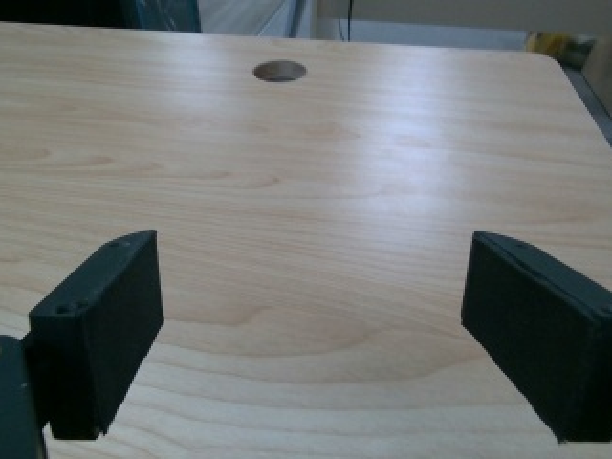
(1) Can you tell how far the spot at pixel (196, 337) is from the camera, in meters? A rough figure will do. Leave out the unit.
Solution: 0.18
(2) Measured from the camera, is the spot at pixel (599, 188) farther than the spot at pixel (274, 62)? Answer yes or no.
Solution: No.
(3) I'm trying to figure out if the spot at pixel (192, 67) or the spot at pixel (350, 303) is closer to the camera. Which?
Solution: spot at pixel (350, 303)
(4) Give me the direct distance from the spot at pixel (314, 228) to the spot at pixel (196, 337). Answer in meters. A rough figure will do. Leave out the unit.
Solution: 0.09
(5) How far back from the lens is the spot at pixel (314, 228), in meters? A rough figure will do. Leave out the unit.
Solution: 0.23
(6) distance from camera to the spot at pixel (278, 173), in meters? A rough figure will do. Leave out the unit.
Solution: 0.27
